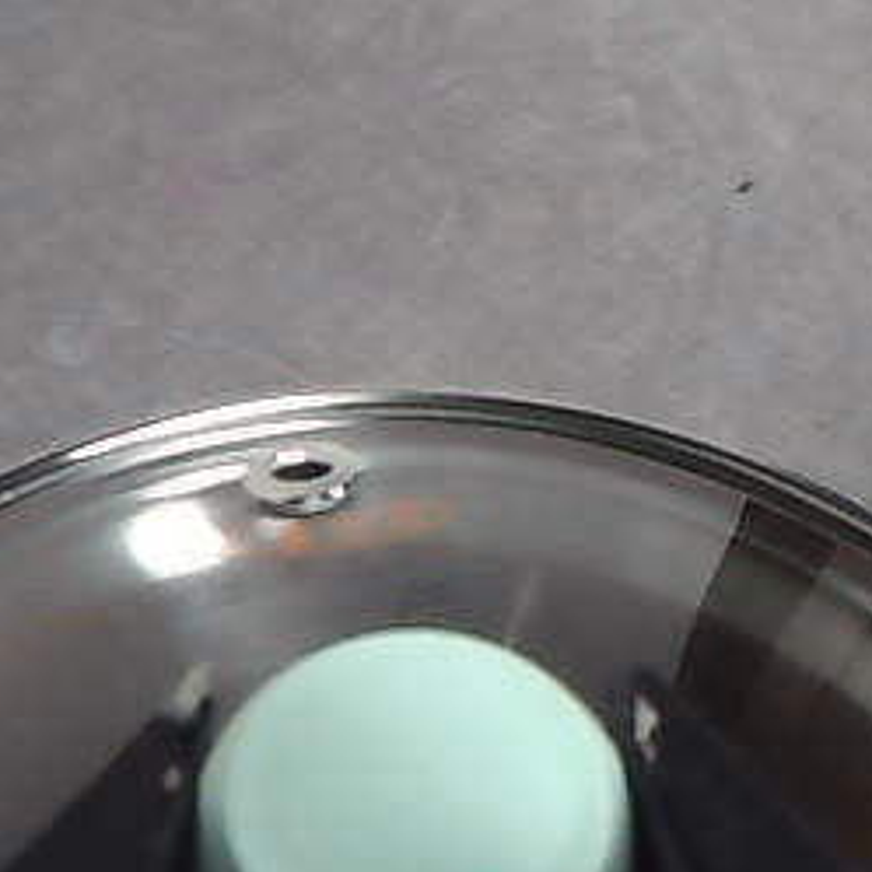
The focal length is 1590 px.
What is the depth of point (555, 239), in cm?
42.5
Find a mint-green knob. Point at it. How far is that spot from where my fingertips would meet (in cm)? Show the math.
Where the fingertips would meet: pixel (427, 737), depth ≈ 12.3 cm
Mint-green knob: pixel (414, 807), depth ≈ 10.1 cm
Ahead = object depth − fingertip depth = 10.1 − 12.3 = -2.2 cm
Right of the fingertips ≈ -0.1 cm
Down from the fingertips ≈ -0.1 cm
Distance = √(ahead² + right² + down²) = √((-2.2)² + (-0.1)² + (-0.1)²) = 2.2 cm
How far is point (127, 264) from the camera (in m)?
0.415
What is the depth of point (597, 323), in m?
0.403
